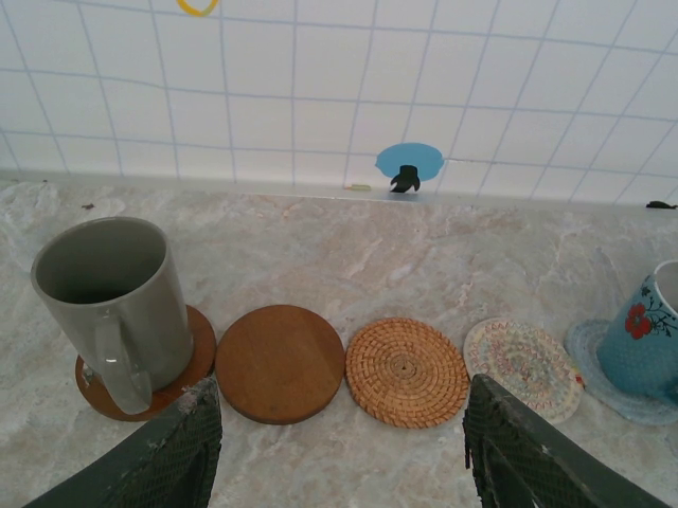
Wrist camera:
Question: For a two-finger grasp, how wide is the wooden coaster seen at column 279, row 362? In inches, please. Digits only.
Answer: 4.2

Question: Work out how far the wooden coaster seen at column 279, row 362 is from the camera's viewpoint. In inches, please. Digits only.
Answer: 13.7

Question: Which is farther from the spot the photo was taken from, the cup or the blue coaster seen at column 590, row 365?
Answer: blue coaster

